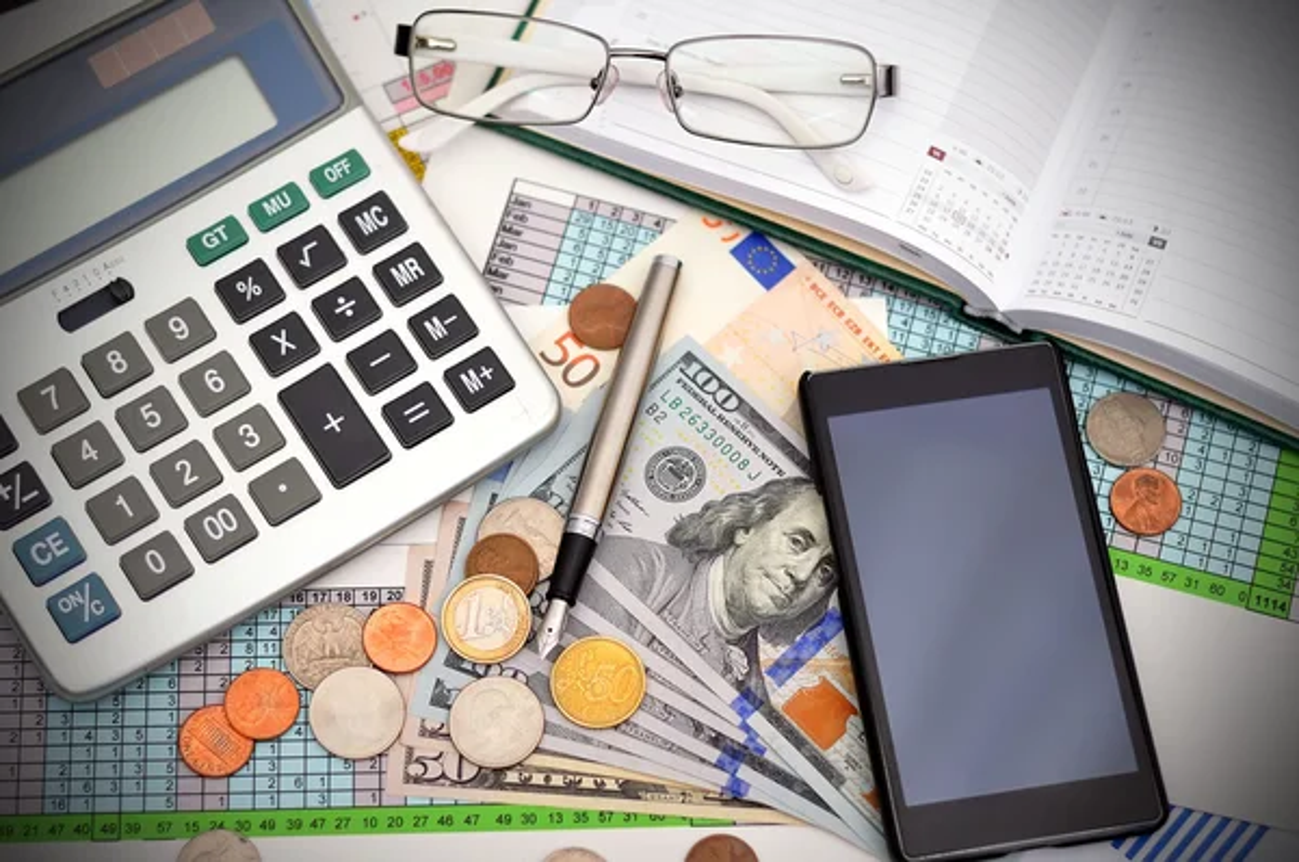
The vector from the phone screen seen at (981, 596) to the silver pen seen at (607, 449) has a length of 105 millimetres.
The straight-line distance between the eyeglass frame seen at (639, 53) and pixel (68, 5) is 153 millimetres.
From the lens, the eyeglasses is about 537 millimetres away.
Pixel (1230, 598) is at a depth of 530 millimetres.
The range from the camera to the eyeglass frame is 537 millimetres.
The gold coin seen at (598, 683) is at a depth of 512 millimetres.
